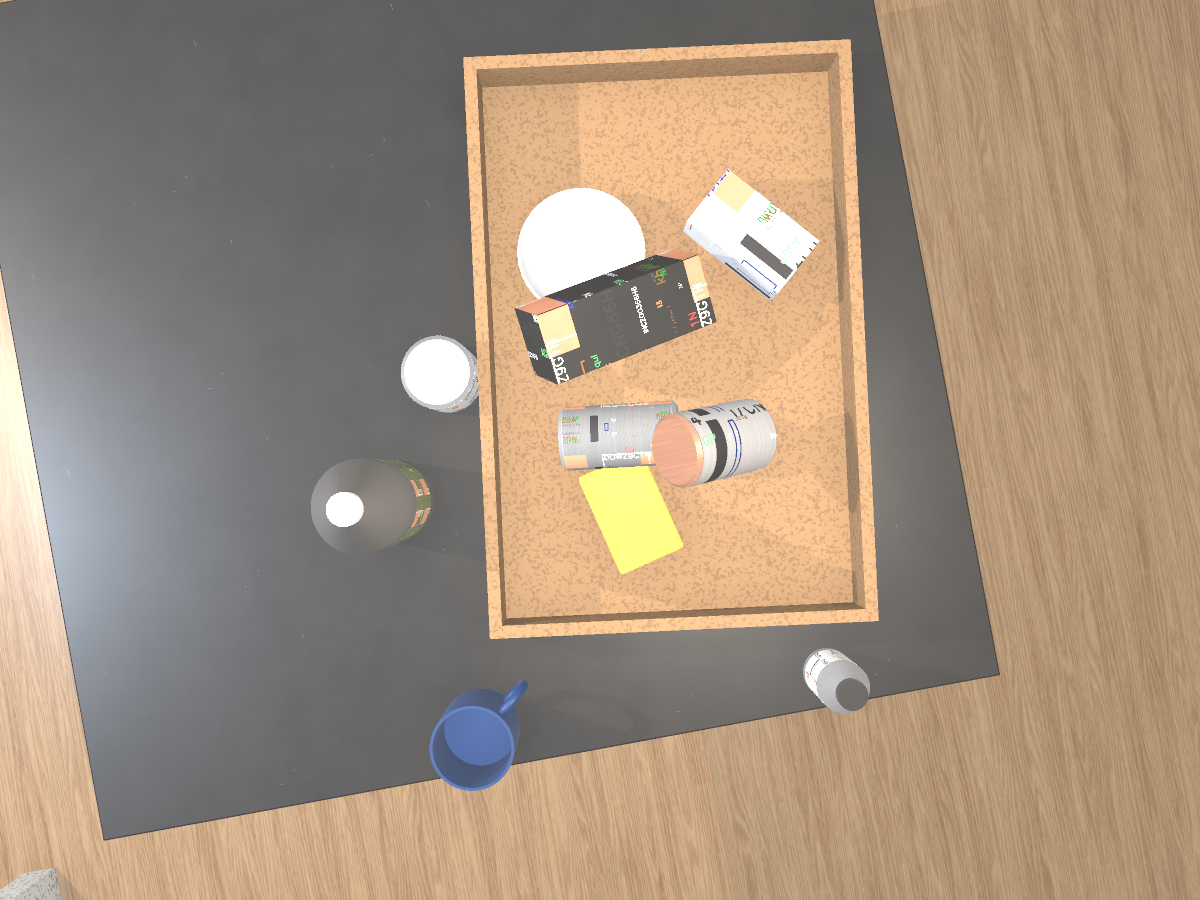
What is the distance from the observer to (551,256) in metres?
1.55

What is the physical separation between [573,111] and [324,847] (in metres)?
1.39

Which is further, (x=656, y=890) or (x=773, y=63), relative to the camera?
(x=656, y=890)

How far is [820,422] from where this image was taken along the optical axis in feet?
5.09

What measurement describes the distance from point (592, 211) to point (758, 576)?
0.43 meters

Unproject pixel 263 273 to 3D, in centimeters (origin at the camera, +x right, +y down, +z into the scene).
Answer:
(-36.4, -19.1, 155.6)

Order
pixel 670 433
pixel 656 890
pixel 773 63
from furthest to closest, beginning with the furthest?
pixel 656 890 > pixel 773 63 > pixel 670 433

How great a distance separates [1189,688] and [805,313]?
125.2cm

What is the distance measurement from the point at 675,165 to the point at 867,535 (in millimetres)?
447

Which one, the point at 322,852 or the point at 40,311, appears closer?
the point at 40,311

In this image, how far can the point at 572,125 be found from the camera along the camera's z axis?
1.55 m

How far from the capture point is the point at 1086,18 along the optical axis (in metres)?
2.40

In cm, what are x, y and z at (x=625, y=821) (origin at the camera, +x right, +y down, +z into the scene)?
(4.2, 61.7, 238.6)

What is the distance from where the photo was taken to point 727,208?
148.1 cm

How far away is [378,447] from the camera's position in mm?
1554

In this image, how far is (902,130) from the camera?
239.8 centimetres

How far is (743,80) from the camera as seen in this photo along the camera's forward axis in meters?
1.55
